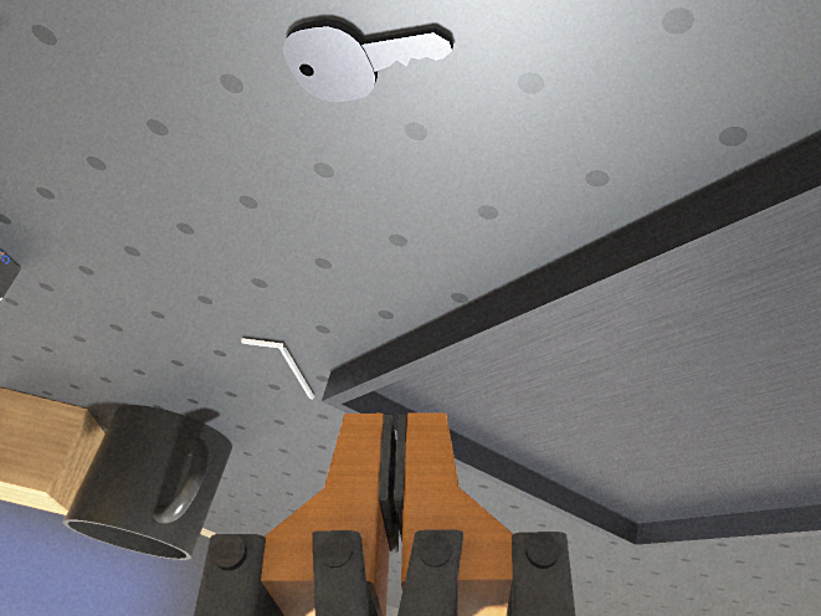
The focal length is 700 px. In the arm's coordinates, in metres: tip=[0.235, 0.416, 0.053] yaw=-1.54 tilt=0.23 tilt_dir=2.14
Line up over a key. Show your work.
Key: at (353, 56)
Spot straight below the gripper: (492, 65)
Error right in the picture ≈ -0.036 m
Error up in the picture ≈ 0.000 m
Picture right, in the arm's axes = (cos(yaw), sin(yaw)) = (cos(-1.54), sin(-1.54)) = (0.031, -1.000)
Picture up, in the arm's axes = (-sin(yaw), cos(yaw)) = (1.000, 0.031)
Move = error right × picture right + error up × picture up = -0.036 × (0.031, -1.000) + 0.000 × (1.000, 0.031) = (-0.001, 0.036) m
New position = tip + move = (0.235, 0.416) + (-0.001, 0.036) = (0.234, 0.452) m
Distance to move = √((-0.001)² + 0.036²) = 0.036 m
Already lined up (within 0.02 m)? 0.036 ≥ 0.02, so no
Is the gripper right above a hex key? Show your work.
Hex key: at (286, 355)
Spot straight below the gripper: (492, 65)
Error right in the picture ≈ -0.095 m
Error up in the picture ≈ -0.183 m
Picture right, in the arm's axes = (cos(yaw), sin(yaw)) = (cos(-1.54), sin(-1.54)) = (0.031, -1.000)
Picture up, in the arm's axes = (-sin(yaw), cos(yaw)) = (1.000, 0.031)
Move = error right × picture right + error up × picture up = -0.095 × (0.031, -1.000) + (-0.183) × (1.000, 0.031) = (-0.186, 0.089) m
New position = tip + move = (0.235, 0.416) + (-0.186, 0.089) = (0.049, 0.505) m
Distance to move = √((-0.186)² + 0.089²) = 0.206 m
Lined up (within 0.02 m)? 0.206 ≥ 0.02, so no
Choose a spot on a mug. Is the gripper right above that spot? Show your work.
Mug: at (149, 482)
Spot straight below the gripper: (492, 65)
Error right in the picture ≈ -0.194 m
Error up in the picture ≈ -0.302 m
Picture right, in the arm's axes = (cos(yaw), sin(yaw)) = (cos(-1.54), sin(-1.54)) = (0.031, -1.000)
Picture up, in the arm's axes = (-sin(yaw), cos(yaw)) = (1.000, 0.031)
Move = error right × picture right + error up × picture up = -0.194 × (0.031, -1.000) + (-0.302) × (1.000, 0.031) = (-0.308, 0.185) m
New position = tip + move = (0.235, 0.416) + (-0.308, 0.185) = (-0.073, 0.601) m
Distance to move = √((-0.308)² + 0.185²) = 0.359 m
Lined up (within 0.02 m)? 0.359 ≥ 0.02, so no
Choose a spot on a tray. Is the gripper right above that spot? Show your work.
Tray: at (683, 364)
Spot straight below the gripper: (492, 65)
Error right in the picture ≈ 0.082 m
Error up in the picture ≈ -0.130 m
Picture right, in the arm's axes = (cos(yaw), sin(yaw)) = (cos(-1.54), sin(-1.54)) = (0.031, -1.000)
Picture up, in the arm's axes = (-sin(yaw), cos(yaw)) = (1.000, 0.031)
Move = error right × picture right + error up × picture up = 0.082 × (0.031, -1.000) + (-0.130) × (1.000, 0.031) = (-0.127, -0.086) m
New position = tip + move = (0.235, 0.416) + (-0.127, -0.086) = (0.108, 0.330) m
Distance to move = √((-0.127)² + (-0.086)²) = 0.153 m
Lined up (within 0.02 m)? 0.153 ≥ 0.02, so no
